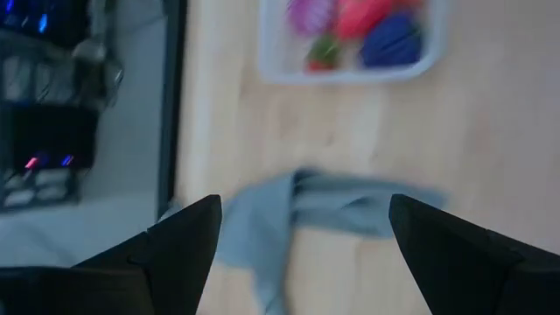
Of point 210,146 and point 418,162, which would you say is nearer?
point 418,162

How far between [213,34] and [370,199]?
12.15 inches

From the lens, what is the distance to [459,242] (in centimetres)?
7.0

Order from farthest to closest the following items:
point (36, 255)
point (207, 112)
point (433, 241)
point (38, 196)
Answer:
point (36, 255), point (38, 196), point (207, 112), point (433, 241)

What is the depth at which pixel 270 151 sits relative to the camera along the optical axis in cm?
36.0

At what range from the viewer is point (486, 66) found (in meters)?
0.244

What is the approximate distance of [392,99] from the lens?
0.284 metres

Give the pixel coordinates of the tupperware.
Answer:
(351, 72)

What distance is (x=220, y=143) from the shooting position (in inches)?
15.85

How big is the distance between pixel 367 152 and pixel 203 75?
260 millimetres

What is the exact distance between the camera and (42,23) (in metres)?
1.730

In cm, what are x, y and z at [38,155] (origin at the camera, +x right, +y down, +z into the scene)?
(-167.7, -3.2, 193.0)

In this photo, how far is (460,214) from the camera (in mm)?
259

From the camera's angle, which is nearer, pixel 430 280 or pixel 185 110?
pixel 430 280

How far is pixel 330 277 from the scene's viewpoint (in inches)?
12.83

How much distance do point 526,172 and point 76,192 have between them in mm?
2883

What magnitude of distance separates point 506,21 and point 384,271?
0.254 meters

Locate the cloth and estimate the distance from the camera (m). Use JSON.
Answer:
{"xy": [315, 213], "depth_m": 0.315}

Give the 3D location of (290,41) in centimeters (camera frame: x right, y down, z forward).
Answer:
(0.9, -13.7, 32.8)
